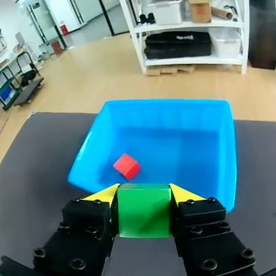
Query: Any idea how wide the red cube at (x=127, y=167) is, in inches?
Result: 1.6 inches
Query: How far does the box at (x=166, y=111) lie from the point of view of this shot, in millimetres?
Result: 285 millimetres
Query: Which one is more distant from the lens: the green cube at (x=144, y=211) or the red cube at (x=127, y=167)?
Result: the red cube
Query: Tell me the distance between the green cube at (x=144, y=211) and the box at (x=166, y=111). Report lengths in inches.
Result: 8.4 inches
